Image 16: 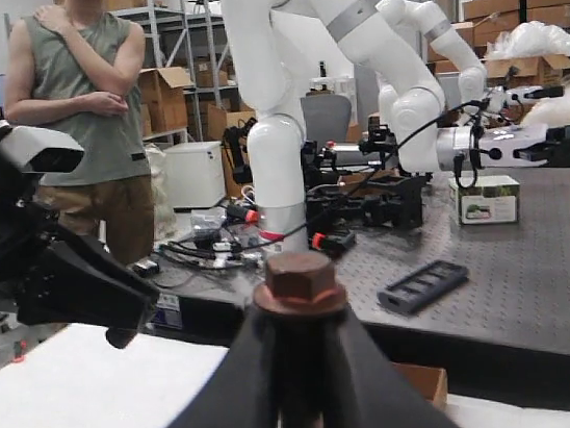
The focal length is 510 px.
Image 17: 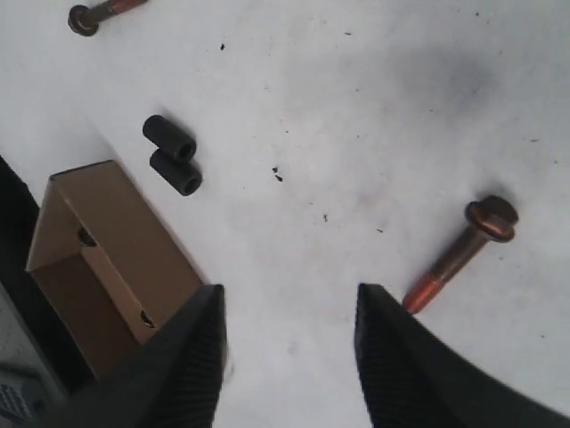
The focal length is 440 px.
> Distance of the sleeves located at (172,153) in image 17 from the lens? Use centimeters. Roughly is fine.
28 cm.
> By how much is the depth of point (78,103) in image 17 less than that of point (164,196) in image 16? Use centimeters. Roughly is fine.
299 cm.
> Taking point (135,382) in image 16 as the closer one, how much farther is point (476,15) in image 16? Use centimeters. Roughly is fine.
269 cm.
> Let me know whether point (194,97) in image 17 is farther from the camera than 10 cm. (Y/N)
Y.
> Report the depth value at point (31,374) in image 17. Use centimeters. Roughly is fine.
48 cm.
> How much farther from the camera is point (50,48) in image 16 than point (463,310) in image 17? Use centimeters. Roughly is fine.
151 cm.
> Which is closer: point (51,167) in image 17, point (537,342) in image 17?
Point (537,342) in image 17.
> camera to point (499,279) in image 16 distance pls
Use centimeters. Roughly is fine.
96 cm.
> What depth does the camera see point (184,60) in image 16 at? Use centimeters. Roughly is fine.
466 cm.
